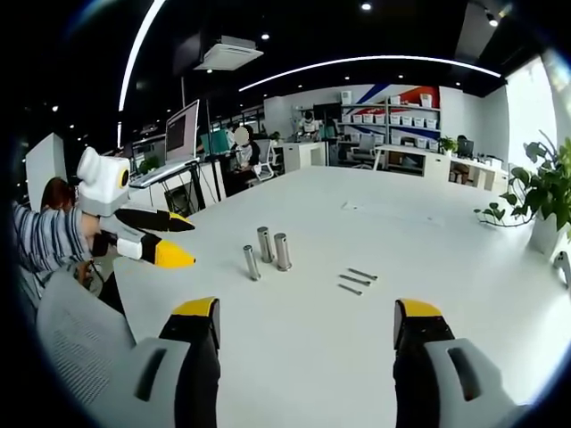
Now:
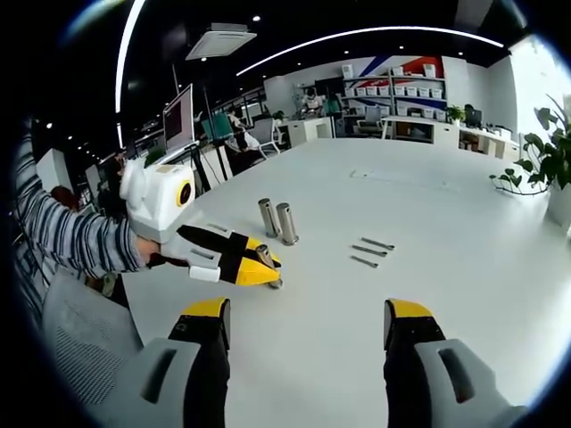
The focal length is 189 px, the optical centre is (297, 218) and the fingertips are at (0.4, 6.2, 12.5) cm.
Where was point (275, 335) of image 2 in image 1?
[267, 352]
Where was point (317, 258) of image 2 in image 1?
[307, 284]
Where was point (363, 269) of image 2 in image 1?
[349, 297]
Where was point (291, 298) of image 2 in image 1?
[282, 321]
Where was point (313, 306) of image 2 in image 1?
[303, 327]
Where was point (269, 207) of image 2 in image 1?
[267, 235]
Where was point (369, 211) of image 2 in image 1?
[357, 244]
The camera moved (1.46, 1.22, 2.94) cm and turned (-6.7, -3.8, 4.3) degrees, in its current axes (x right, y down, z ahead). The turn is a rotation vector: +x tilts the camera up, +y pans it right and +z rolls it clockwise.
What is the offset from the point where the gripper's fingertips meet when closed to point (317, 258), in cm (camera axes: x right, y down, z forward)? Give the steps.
Same point in image 1: (307, 284)
Lens distortion: small
With the camera's turn undone = (307, 284) rotated by (6.7, 3.8, -4.3) degrees = (323, 259)
Disparity in x = 323 − 317 = 6 px, too small to triangulate
Depth by eye ≈ 26.3 cm
Right of the camera = (x − centre x) × depth / focal length = (317 − 297) × 26.3 / 189 = 2.8 cm
Down from the camera = (y − centre y) × depth / focal length = (258 − 218) × 26.3 / 189 = 5.6 cm
Offset = (right, down, depth) − fingertips = (2.8, 5.6, 26.3) − (0.4, 6.2, 12.5) = (2.4, -0.6, 13.8) cm
Between the fingers? no
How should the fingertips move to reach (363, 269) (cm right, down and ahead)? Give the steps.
Same point in image 1: (349, 297)
Lens distortion: small
With the camera's turn undone = (349, 297) rotated by (6.7, 3.8, -4.3) degrees = (365, 269)
Disparity in x = 365 − 363 = 2 px, too small to triangulate
Depth by eye ≈ 22.7 cm
Right of the camera ≈ 8.6 cm
Down from the camera ≈ 6.7 cm
Offset = (right, down, depth) − fingertips = (8.6, 6.7, 22.7) − (0.4, 6.2, 12.5) = (8.2, 0.5, 10.2) cm
Between the fingers? no
